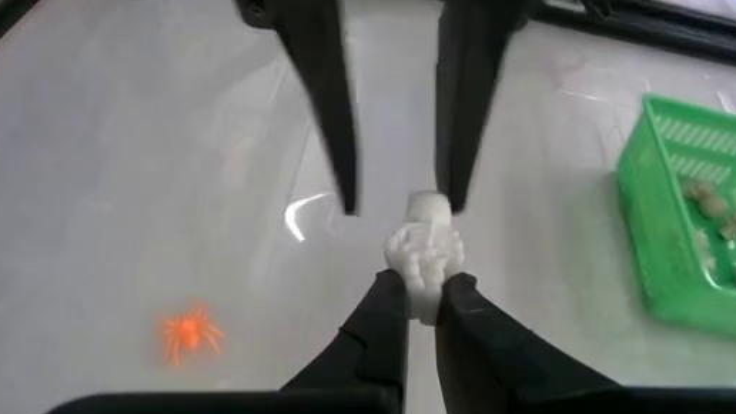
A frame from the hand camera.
1. Of the two, the small white bony trinket seen at (424, 249) and point (621, 132), which is closest to the camera?
It looks like the small white bony trinket seen at (424, 249) is nearer.
2. Find the depth of point (243, 249).
Looks like 24.9 cm.
3. Is point (713, 139) farther from the camera than point (371, 344), or is it the other way around?
It would be point (713, 139).
4. Would point (397, 374) be farther from the viewpoint than point (271, 194)? Answer yes or no.
no
5. Is point (32, 74) at less than 40 cm from the camera? Answer yes or no.
yes
